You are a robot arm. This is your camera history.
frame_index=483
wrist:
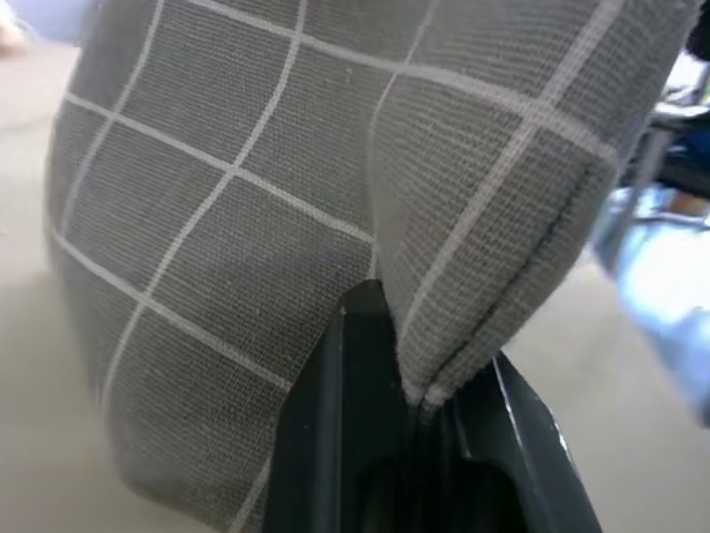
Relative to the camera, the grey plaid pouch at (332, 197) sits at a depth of 10.4 centimetres.
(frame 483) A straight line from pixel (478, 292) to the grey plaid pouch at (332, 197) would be 4.9 centimetres long.
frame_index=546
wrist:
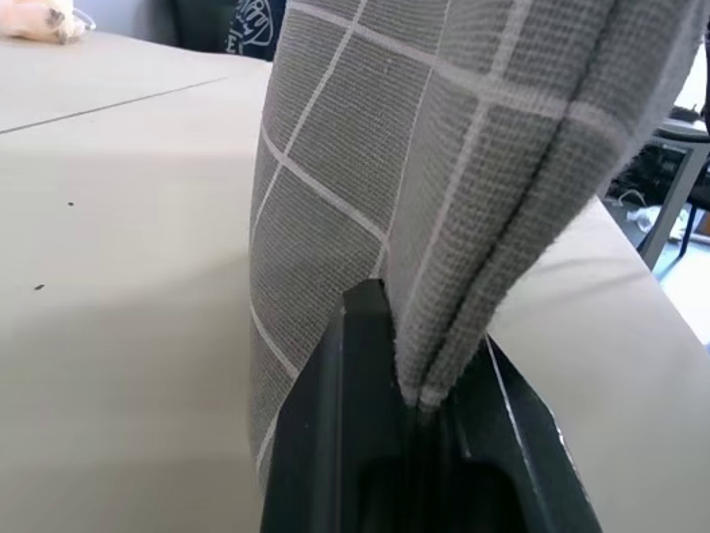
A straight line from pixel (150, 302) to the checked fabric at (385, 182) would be 12.3 centimetres long.
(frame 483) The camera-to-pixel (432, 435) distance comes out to 6.2 centimetres.
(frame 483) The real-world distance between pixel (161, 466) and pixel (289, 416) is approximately 5.6 centimetres.
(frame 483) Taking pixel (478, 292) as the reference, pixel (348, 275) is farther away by 3.5 centimetres.
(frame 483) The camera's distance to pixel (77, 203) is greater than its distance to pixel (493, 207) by 7.0 centimetres.
